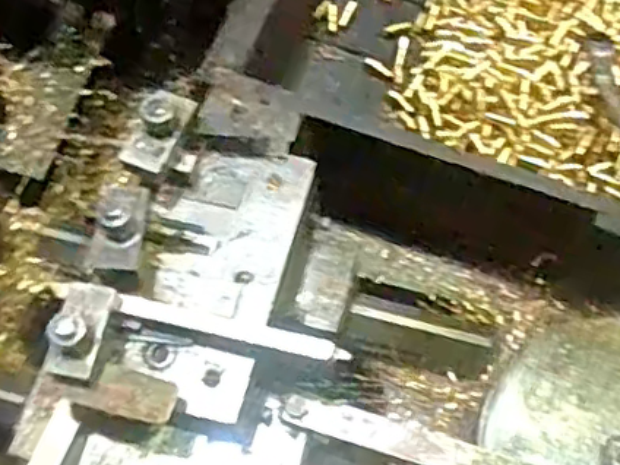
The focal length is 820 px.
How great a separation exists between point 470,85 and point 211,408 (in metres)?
0.401

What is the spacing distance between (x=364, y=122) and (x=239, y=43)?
0.460ft

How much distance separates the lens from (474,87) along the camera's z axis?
28.81 inches

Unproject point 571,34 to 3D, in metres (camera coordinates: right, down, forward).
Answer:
(0.229, -0.171, 0.724)

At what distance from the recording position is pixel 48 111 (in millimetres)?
693

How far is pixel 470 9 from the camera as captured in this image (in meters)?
0.778

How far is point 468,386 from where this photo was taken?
56.6 cm

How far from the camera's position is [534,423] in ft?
1.699

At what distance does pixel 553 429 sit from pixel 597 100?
31.4 cm

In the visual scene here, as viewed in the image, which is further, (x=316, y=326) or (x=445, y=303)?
(x=445, y=303)

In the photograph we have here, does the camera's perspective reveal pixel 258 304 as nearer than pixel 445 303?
Yes

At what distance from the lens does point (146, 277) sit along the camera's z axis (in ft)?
1.662

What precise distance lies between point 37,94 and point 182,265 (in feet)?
0.892

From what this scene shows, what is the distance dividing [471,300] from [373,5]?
299mm

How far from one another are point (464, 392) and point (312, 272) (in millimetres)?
137

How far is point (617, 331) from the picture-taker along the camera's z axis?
1.807 ft

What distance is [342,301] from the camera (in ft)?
1.850

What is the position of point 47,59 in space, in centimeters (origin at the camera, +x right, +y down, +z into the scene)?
(-21.9, -14.3, 71.2)

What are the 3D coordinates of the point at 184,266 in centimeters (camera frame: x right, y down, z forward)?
(-7.7, 2.2, 51.2)

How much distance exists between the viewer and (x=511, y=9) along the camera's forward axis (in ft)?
2.497
